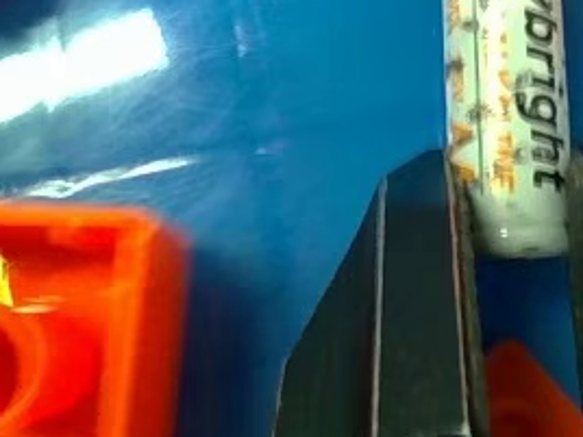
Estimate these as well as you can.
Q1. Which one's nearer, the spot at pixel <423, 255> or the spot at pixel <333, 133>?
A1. The spot at pixel <423, 255>

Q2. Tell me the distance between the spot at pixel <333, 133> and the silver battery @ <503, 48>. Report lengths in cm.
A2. 2.7 cm

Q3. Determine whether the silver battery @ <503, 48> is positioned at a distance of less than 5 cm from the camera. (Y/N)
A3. N

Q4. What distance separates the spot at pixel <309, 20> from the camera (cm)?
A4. 11.5 cm

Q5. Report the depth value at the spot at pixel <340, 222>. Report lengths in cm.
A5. 11.2 cm

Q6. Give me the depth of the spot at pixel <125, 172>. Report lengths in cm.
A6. 11.6 cm

